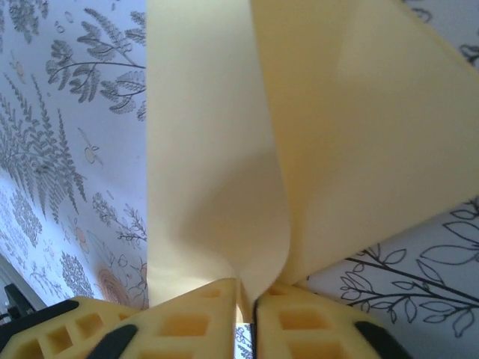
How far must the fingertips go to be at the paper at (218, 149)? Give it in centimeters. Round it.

My estimate: 5 cm.

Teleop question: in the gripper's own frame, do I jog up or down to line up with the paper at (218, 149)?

Shift up.

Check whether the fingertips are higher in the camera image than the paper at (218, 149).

No.

